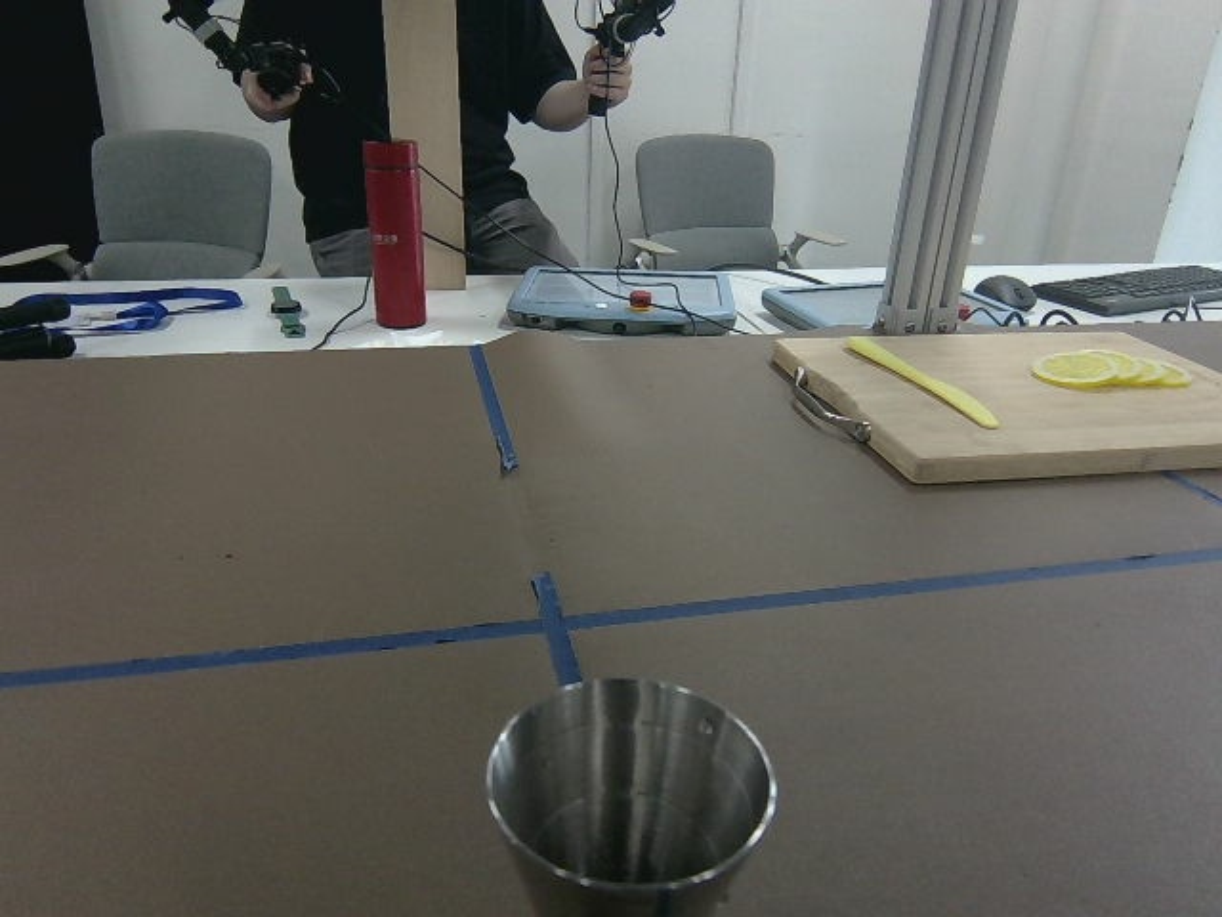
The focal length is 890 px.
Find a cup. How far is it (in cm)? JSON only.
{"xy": [631, 791], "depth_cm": 17.3}
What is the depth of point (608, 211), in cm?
262.5
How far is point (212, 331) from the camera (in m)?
1.089
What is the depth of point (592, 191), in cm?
259.7
